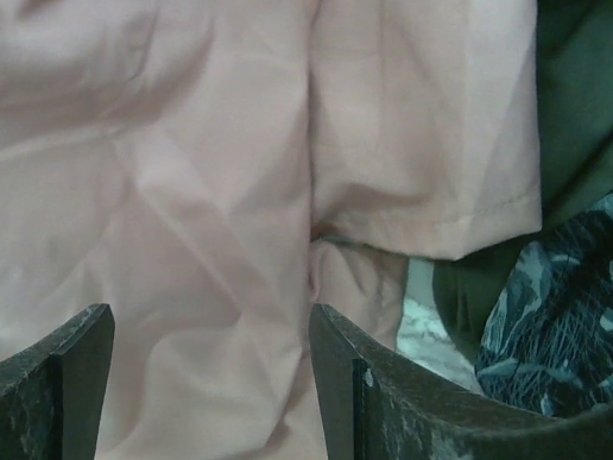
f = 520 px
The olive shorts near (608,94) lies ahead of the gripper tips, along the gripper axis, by 13.1 centimeters.
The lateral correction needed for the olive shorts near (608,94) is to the right.
